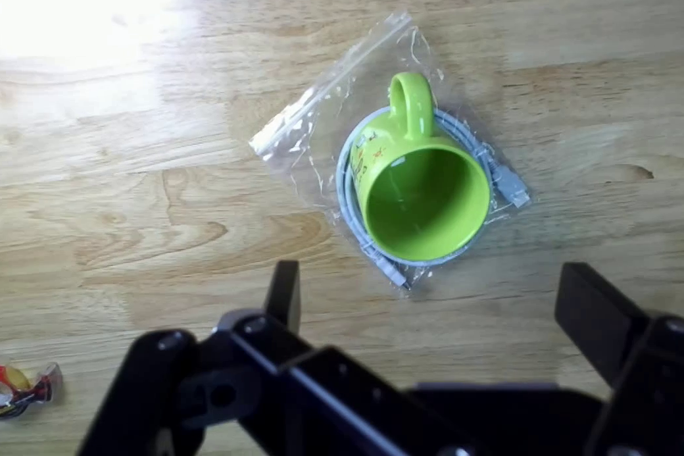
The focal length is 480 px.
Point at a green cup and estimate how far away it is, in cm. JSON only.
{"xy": [421, 185], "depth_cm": 41.0}
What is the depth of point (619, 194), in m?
0.417
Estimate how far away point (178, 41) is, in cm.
38.6
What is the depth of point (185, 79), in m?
0.395
